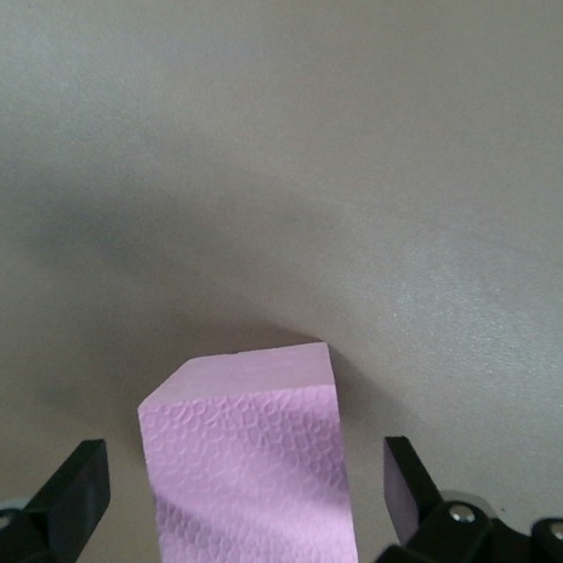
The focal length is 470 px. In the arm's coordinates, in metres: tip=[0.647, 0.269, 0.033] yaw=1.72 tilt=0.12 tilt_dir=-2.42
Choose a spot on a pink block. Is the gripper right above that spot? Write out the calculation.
Pink block: at (251, 460)
Where the gripper would land: (247, 444)
Offset right in the image ≈ 0.005 m
Offset up in the image ≈ 0.007 m, after correcting for the viewing angle (in raw pixels, the point is below the landing spot)
Image right, in the arm's axes = (cos(yaw), sin(yaw)) = (cos(1.72), sin(1.72)) = (-0.149, 0.989)
Image up, in the arm's axes = (-sin(yaw), cos(yaw)) = (-0.989, -0.149)
Move = offset right · image right + offset up · image up = 0.005 · (-0.149, 0.989) + 0.007 · (-0.989, -0.149) = (-0.008, 0.004) m
Goal = tip + move = (0.647, 0.269) + (-0.008, 0.004) = (0.639, 0.273) m
Distance to move = √((-0.008)² + 0.004²) = 0.009 m
Lined up (within 0.02 m)? 0.009 < 0.02, so yes
